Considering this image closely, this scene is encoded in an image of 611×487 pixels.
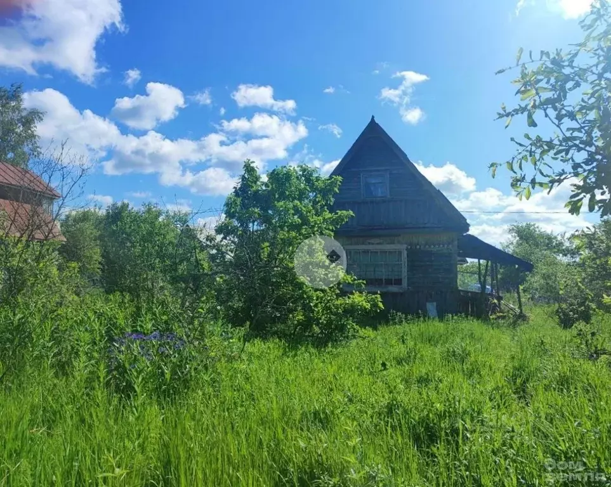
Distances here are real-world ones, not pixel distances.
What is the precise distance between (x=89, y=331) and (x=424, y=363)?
15.1 feet

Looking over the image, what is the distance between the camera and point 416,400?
12.5 feet

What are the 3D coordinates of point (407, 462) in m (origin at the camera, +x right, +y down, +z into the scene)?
(0.68, 1.47, 2.74)

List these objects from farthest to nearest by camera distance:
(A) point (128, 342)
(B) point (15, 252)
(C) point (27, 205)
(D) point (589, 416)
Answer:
(C) point (27, 205), (B) point (15, 252), (A) point (128, 342), (D) point (589, 416)

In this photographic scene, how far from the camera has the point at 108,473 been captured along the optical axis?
2264 mm

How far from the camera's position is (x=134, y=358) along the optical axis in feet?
14.3

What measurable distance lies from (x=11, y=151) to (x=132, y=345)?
98.7 ft

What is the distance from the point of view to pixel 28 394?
3.70 meters

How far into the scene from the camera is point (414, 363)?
5855 millimetres

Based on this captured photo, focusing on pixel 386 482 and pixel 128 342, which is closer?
pixel 386 482

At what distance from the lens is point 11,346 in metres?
4.63

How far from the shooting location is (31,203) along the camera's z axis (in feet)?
23.8

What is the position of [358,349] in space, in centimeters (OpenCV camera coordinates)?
(91, 181, 704)

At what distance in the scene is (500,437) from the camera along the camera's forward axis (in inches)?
114

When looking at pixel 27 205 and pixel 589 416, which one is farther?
pixel 27 205

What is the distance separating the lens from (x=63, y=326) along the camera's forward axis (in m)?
5.38

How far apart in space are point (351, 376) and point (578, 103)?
365 centimetres

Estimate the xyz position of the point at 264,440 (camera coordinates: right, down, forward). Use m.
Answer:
(-0.29, 1.42, 2.96)

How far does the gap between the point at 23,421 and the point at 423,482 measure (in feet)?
9.11

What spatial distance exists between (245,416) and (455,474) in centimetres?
165

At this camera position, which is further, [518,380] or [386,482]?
[518,380]

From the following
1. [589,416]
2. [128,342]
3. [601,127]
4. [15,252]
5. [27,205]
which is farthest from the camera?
[27,205]

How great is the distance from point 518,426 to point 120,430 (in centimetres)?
298
